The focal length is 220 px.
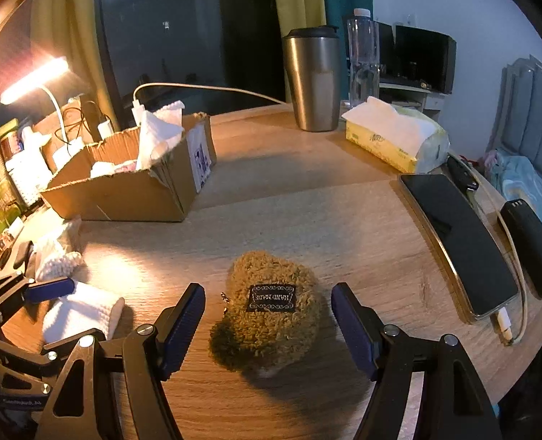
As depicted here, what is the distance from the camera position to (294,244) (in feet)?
0.554

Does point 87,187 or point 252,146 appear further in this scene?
point 252,146

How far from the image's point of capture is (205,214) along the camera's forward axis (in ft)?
0.675

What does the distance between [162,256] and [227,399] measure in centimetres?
12.7

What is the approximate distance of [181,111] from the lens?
209mm

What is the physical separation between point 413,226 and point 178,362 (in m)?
0.196

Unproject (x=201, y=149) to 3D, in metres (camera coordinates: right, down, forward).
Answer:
(-0.075, -0.077, 0.223)

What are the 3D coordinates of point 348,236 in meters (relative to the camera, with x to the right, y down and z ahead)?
(0.061, 0.013, 0.169)

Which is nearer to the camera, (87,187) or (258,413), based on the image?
(258,413)

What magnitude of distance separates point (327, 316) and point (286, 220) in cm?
9.0

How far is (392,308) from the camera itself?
12.0 centimetres

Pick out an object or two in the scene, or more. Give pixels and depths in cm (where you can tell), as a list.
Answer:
- steel tumbler (314, 82): 26.4 cm
- phone (458, 240): 13.5 cm
- clear bottle (364, 56)
- fuzzy olive-brown pouch (267, 311): 10.0 cm
- yellow tissue pack (393, 139): 20.6 cm
- lamp (34, 78)

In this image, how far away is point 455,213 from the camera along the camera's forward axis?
0.155m

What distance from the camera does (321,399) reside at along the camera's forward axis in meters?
0.087

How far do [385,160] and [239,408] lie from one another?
0.916 feet

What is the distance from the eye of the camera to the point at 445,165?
8.76 inches

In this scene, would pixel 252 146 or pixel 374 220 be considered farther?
pixel 252 146

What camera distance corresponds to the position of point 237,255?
0.547 feet
